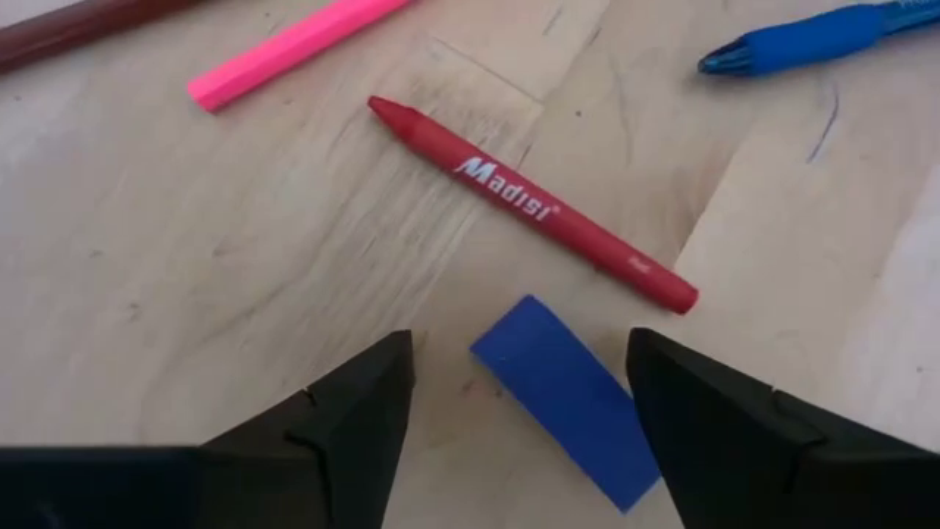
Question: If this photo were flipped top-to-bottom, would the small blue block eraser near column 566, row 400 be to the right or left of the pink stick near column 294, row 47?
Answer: Right.

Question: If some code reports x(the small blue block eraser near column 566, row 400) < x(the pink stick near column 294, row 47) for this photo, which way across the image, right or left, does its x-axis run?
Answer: Left.

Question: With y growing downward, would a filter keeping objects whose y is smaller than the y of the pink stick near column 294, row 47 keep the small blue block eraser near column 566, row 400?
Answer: No.

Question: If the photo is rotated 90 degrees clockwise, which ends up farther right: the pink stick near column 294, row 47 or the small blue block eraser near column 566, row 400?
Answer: The pink stick.

